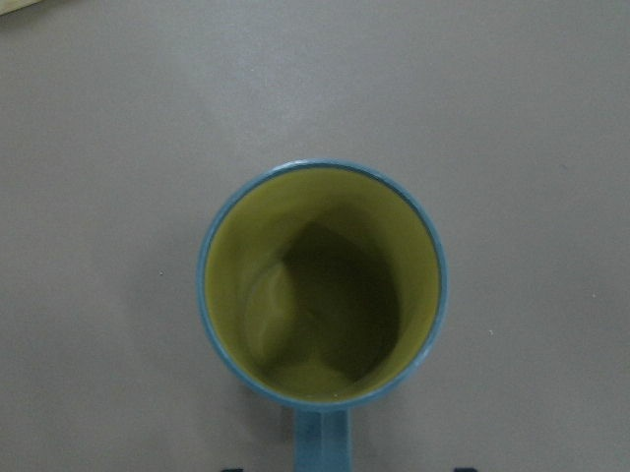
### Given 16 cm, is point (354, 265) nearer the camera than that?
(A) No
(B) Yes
A

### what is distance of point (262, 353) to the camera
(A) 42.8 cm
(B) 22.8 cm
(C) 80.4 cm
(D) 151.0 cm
B

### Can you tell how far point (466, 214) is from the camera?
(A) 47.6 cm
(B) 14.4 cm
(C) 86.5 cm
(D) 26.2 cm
D

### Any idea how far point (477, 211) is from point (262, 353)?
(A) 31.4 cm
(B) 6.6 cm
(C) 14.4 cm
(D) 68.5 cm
C

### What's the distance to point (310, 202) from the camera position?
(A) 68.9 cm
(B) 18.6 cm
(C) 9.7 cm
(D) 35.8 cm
B

